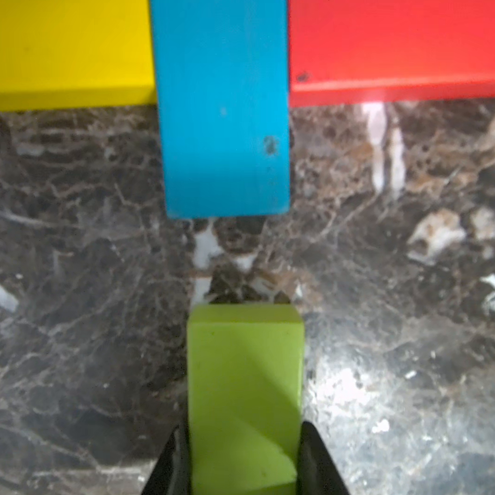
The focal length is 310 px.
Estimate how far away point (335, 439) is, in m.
0.10
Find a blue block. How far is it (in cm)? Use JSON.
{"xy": [218, 29], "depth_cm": 6.7}
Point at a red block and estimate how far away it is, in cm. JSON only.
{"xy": [379, 43], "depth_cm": 6.8}
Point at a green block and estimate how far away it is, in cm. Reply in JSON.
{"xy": [246, 340], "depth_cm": 8.0}
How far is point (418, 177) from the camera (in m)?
0.09
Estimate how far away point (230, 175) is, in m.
0.07
